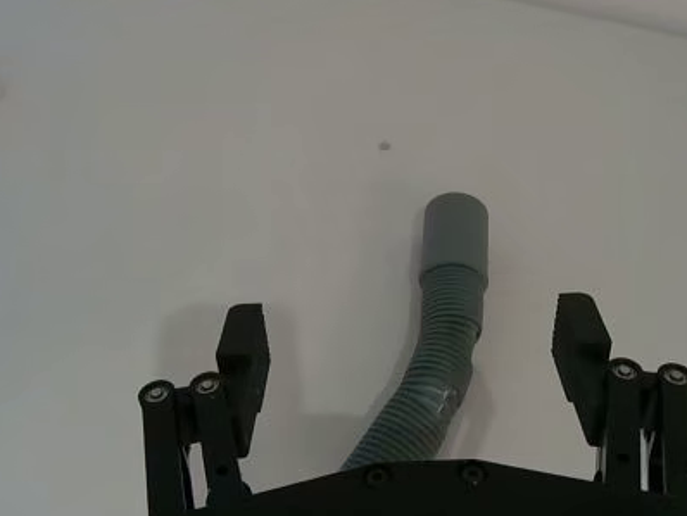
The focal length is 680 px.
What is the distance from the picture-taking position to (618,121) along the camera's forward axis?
12.12 inches

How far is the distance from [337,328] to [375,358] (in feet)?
0.061

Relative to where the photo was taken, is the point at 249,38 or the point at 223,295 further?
the point at 249,38

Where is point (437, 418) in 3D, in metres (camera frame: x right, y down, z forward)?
(0.030, 0.051, 0.216)

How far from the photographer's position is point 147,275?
26.9 cm

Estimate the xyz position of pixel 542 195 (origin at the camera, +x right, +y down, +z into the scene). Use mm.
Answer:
(85, -26, 282)

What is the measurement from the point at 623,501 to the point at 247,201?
0.211m

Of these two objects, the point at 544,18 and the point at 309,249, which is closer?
the point at 309,249

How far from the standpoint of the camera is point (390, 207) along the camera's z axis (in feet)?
0.934

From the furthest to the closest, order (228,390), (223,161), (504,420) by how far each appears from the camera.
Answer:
(223,161)
(504,420)
(228,390)

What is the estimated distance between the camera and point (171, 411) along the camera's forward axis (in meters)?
0.150

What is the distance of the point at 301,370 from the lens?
0.788ft

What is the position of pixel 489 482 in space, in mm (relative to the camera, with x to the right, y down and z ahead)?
(24, 37, 112)

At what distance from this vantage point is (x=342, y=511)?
0.360 ft

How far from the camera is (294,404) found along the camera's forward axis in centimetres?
23.2

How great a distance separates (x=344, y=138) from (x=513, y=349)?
127 millimetres

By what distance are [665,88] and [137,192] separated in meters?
0.255

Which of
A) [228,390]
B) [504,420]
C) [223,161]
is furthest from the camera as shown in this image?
[223,161]

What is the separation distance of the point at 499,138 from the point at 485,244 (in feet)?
0.239

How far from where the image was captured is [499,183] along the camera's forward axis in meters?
0.288

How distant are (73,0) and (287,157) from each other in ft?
0.588

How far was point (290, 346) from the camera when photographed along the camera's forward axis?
0.247 meters

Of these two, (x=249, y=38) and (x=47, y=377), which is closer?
(x=47, y=377)
